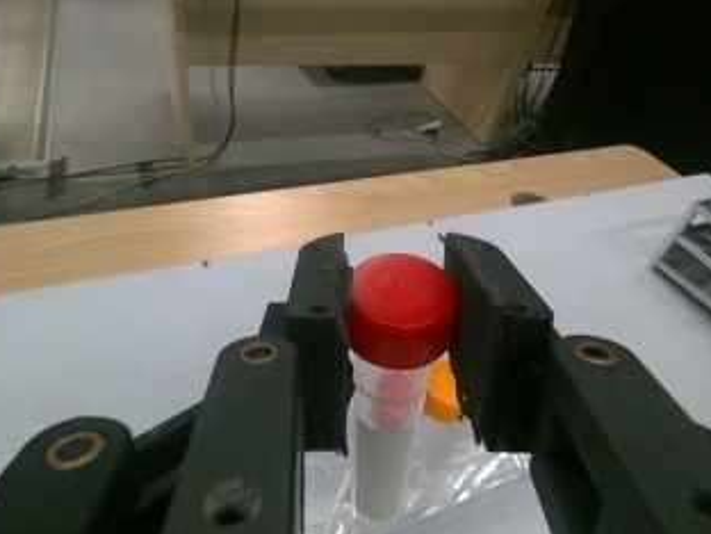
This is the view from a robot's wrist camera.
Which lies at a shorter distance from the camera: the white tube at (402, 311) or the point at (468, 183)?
Of the two, the white tube at (402, 311) and the point at (468, 183), the one nearest the camera is the white tube at (402, 311).
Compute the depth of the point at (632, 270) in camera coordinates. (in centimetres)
The point at (632, 270) has a depth from the camera of 44.5 cm.
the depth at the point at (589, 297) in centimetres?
The depth of the point at (589, 297) is 40.9 cm.
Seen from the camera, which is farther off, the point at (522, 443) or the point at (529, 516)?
Of the point at (522, 443) and the point at (529, 516), the more distant from the viewpoint is the point at (529, 516).
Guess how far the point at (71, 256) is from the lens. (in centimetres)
The depth of the point at (71, 256) is 38.2 cm.
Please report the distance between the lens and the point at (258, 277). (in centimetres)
From the lens, the point at (258, 277) is about 36.9 cm away.
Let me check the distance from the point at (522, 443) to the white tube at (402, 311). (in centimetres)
The white tube at (402, 311) lies at a distance from the point at (522, 443) of about 3.2 cm.
